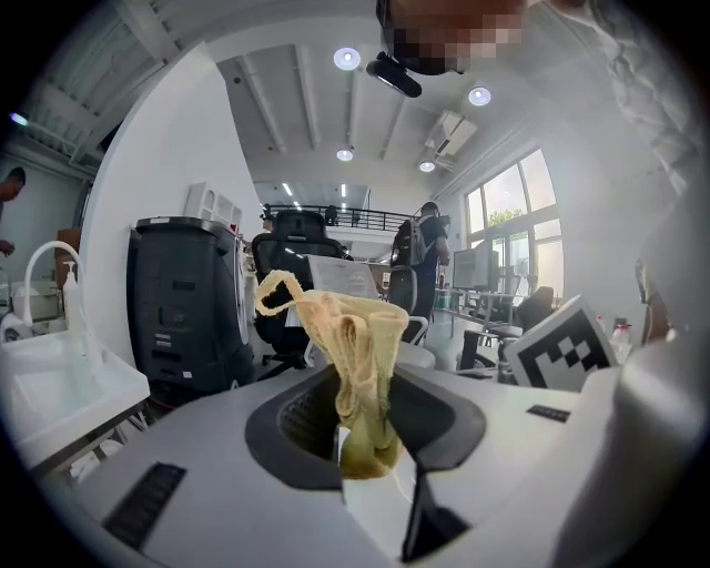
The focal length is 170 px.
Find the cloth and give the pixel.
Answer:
(358, 333)

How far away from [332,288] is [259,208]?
3.510 meters

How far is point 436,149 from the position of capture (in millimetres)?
3675

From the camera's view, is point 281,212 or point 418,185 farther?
point 418,185

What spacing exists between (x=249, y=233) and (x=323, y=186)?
4366 mm

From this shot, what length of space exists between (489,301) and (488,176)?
4953mm

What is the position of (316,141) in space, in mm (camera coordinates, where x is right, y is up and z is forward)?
(-1408, 4910, 4722)

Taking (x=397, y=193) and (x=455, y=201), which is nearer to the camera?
(x=455, y=201)

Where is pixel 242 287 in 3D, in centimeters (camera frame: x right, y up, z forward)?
(-80.9, -3.7, 104.7)

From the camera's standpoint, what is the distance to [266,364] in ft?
4.089

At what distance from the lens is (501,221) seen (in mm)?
3696

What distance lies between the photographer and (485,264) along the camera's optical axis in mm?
1219

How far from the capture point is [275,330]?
896mm

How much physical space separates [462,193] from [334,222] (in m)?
4.600

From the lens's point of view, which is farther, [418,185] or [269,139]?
[418,185]

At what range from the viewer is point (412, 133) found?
408.9 centimetres

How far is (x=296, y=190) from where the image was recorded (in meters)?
6.045

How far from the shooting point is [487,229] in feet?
13.950
